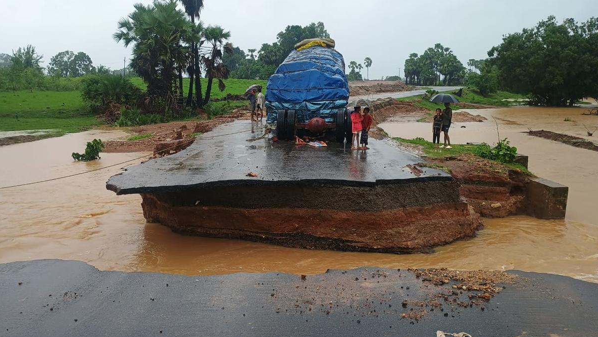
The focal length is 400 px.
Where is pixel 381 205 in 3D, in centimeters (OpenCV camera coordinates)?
(123, 55, 589)

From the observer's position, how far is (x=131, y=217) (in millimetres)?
7696

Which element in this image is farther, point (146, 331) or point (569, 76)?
point (569, 76)

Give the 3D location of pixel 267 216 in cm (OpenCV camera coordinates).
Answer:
(-49, 74, 608)

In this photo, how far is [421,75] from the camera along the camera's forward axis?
79081mm

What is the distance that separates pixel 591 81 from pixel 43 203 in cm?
3905

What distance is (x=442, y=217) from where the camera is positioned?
6.25 m

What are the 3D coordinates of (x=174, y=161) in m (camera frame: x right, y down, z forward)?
(-2.37, -0.14, 7.53)

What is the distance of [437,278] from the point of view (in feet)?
14.8

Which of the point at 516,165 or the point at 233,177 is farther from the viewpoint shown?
the point at 516,165

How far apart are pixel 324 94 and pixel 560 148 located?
10.6 m

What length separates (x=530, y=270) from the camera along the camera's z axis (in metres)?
5.19

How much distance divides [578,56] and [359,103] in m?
32.0

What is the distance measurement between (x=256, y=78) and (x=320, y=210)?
174ft

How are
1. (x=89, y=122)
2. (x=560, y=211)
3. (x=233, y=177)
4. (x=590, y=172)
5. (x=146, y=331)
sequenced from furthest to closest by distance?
(x=89, y=122), (x=590, y=172), (x=560, y=211), (x=233, y=177), (x=146, y=331)

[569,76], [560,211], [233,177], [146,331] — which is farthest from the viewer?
[569,76]

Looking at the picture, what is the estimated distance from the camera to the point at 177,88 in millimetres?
25491

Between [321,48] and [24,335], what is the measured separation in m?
10.7

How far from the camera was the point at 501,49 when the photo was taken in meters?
36.8

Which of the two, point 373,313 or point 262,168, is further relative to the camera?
point 262,168

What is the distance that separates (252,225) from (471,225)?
3.59m

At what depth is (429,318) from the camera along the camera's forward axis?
3736 mm

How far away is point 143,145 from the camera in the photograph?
55.1ft
